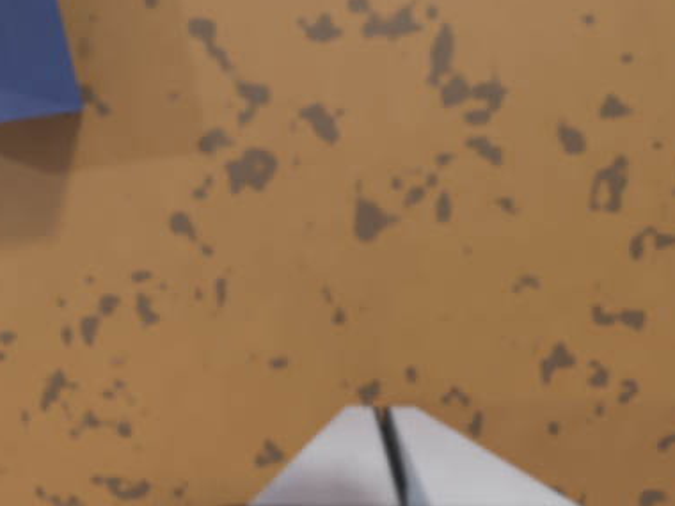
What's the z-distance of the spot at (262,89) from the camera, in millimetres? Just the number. 101
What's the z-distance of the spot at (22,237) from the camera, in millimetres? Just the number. 106
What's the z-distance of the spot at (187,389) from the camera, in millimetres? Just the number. 112
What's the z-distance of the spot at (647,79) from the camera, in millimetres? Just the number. 102
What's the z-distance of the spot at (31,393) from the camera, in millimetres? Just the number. 112
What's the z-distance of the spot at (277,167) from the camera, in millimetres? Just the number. 104
